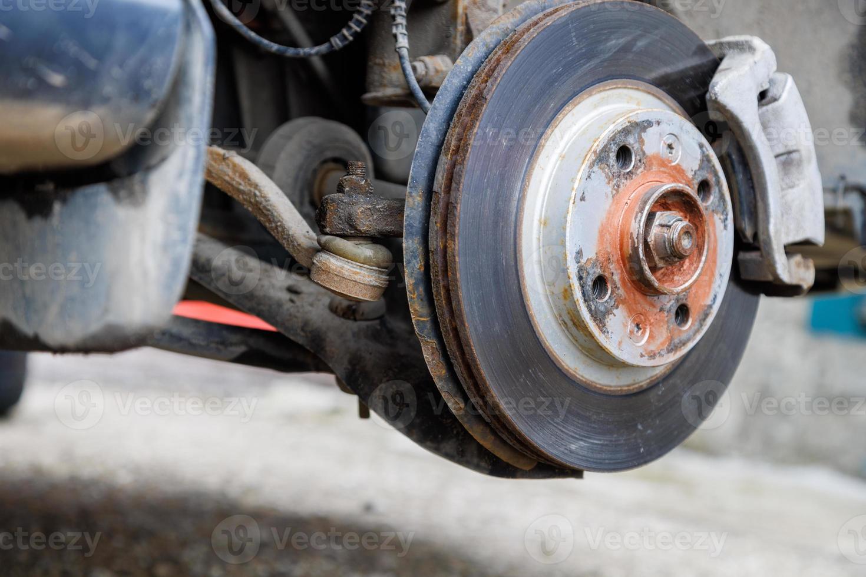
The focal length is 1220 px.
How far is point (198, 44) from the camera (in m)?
0.53
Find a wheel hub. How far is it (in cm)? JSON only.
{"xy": [622, 236], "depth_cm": 67.3}
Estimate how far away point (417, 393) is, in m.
0.74
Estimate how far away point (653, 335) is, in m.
0.69
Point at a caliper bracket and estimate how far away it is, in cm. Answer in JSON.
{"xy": [771, 161], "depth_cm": 74.4}
